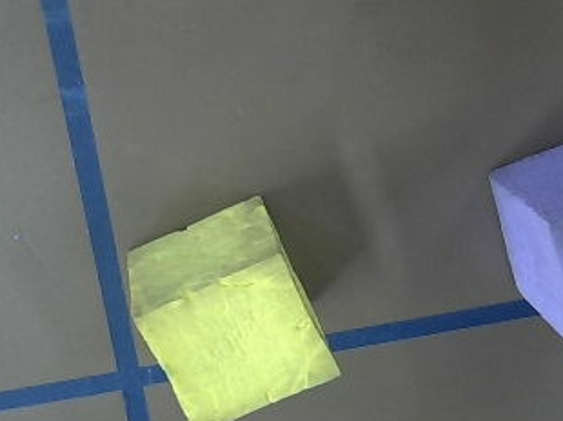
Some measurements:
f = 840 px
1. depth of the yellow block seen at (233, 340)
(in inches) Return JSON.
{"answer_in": 12.2}
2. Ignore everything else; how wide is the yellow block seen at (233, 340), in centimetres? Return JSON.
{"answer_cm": 6.1}
